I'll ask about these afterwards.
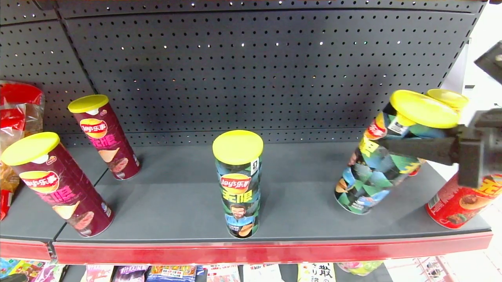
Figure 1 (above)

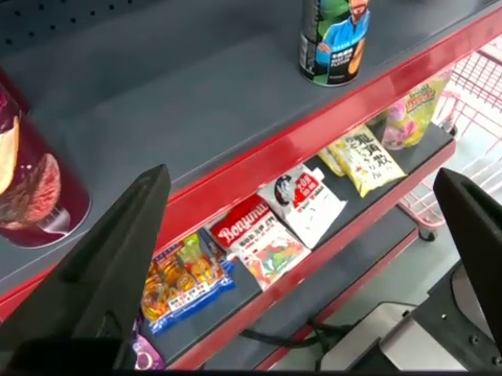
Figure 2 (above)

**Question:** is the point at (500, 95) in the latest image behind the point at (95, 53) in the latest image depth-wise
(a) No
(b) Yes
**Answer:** b

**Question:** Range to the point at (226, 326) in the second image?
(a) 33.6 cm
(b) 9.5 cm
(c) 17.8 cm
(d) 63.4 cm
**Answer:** d

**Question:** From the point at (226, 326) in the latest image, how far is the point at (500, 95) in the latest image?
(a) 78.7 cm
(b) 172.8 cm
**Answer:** a

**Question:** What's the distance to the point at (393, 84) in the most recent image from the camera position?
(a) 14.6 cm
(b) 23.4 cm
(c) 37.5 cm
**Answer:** c

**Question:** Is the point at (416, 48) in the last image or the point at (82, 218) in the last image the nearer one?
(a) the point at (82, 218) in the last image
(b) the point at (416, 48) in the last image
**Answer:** a

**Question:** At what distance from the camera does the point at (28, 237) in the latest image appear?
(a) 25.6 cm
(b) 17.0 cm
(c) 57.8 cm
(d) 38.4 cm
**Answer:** a

